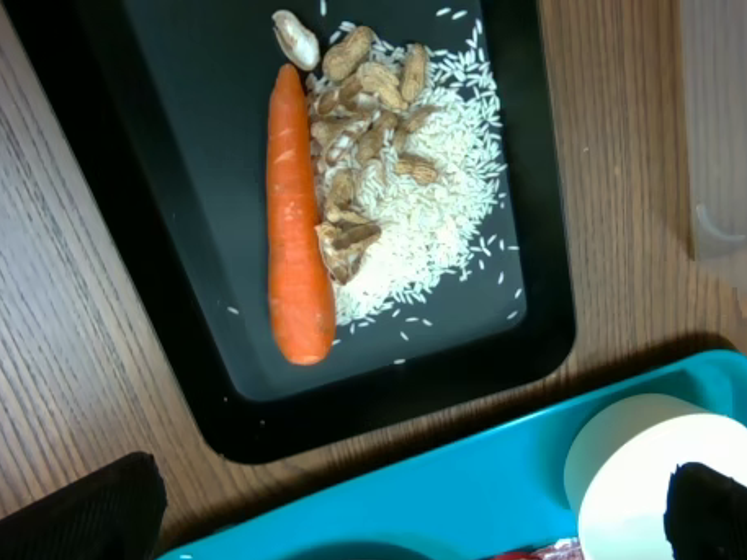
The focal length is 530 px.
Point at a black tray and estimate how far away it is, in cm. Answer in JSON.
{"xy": [156, 67], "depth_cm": 22.5}
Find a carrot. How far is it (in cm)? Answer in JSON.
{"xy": [301, 288], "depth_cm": 24.3}
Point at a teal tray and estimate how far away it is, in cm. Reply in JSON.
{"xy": [460, 505], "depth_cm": 34.0}
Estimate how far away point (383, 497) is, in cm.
32.7
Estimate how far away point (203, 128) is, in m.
0.237
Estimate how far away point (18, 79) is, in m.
0.219
